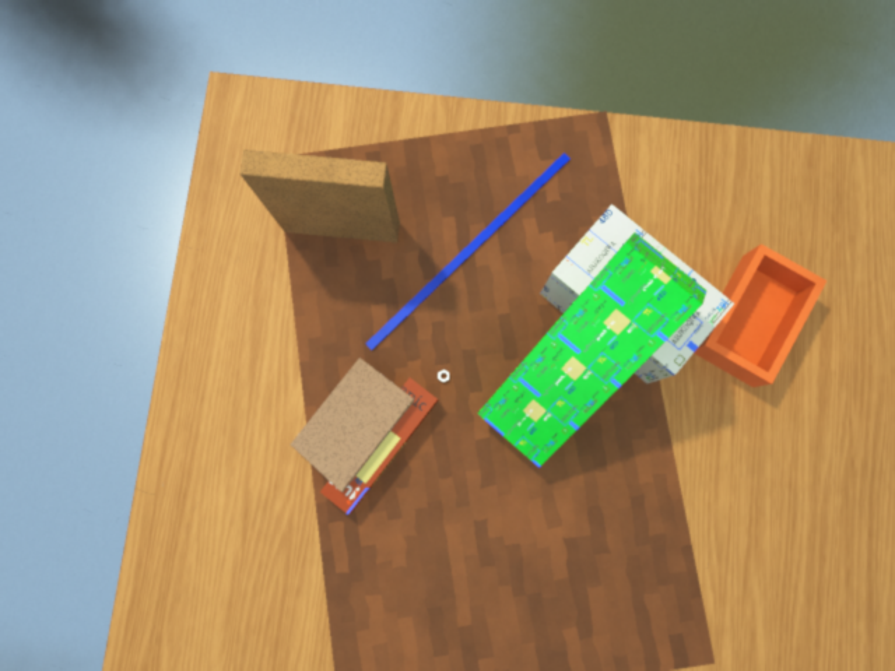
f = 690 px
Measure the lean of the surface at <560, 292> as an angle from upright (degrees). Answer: 0
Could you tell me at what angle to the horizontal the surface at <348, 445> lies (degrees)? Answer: 24
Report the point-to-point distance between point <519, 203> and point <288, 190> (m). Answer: 0.228
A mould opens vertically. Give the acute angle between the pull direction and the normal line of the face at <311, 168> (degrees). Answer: 0
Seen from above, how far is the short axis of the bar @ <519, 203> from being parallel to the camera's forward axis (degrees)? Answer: 45
